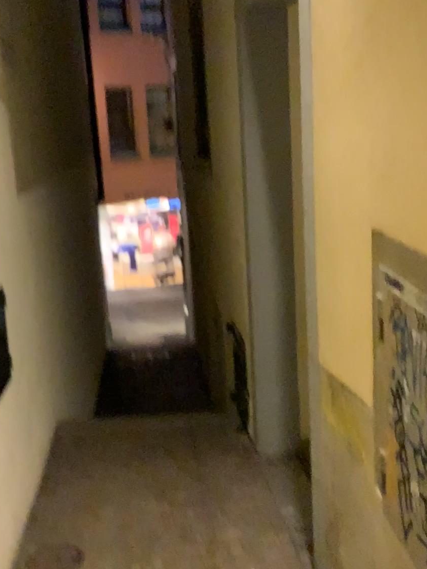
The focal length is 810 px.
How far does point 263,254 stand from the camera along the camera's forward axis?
15.1 feet

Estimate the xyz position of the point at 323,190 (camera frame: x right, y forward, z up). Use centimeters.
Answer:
(39, 291, 33)

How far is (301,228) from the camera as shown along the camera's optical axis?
3731 millimetres

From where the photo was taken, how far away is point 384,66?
2.06m

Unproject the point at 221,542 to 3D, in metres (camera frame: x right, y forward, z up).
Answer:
(0.04, 4.03, -1.29)

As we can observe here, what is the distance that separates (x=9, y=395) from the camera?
422cm

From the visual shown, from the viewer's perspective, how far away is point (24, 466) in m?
4.40

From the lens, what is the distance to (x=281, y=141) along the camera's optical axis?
14.9ft

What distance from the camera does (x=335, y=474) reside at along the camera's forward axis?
120 inches

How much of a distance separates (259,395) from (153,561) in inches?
48.1

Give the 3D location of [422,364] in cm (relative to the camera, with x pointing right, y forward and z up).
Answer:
(48, 187, -19)

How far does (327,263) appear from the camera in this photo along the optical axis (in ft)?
9.50

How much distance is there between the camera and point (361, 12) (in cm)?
224
